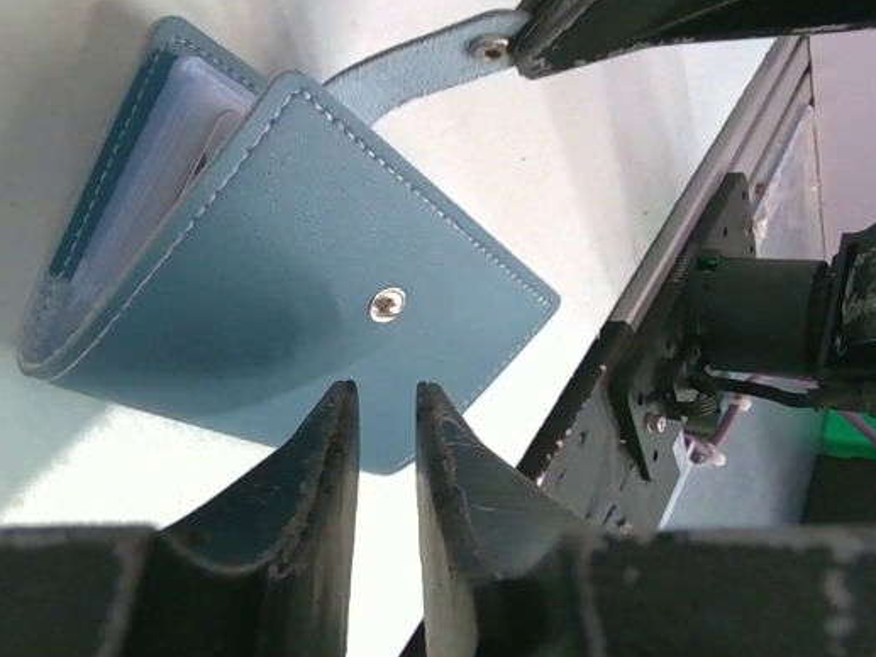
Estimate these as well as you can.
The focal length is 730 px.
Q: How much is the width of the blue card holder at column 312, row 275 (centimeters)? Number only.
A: 6.7
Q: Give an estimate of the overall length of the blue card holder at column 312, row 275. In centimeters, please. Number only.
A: 10.5
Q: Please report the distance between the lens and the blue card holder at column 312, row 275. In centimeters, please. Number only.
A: 14.2
